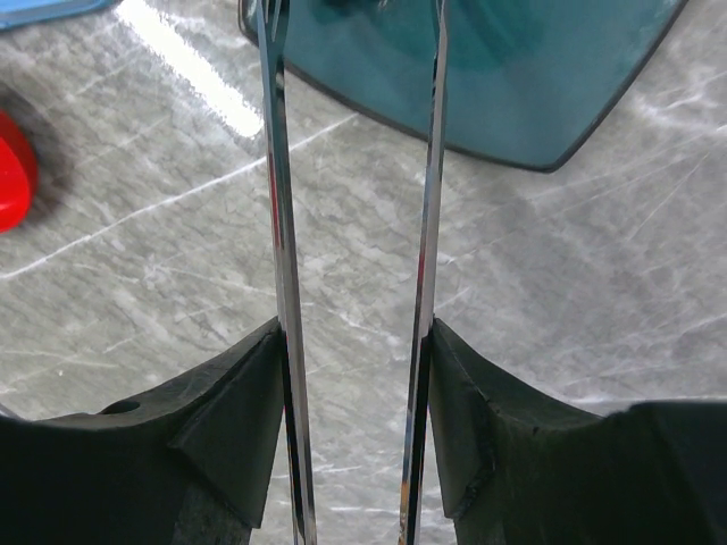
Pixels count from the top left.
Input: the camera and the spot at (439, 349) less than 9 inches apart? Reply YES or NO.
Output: YES.
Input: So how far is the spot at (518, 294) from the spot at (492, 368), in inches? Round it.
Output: 7 inches.
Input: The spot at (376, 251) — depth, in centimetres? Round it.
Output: 27 centimetres.
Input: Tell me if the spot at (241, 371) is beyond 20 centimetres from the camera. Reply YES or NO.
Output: NO.
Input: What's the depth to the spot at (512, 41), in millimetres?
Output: 201 millimetres.
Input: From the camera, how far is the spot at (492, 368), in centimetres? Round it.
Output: 10 centimetres.
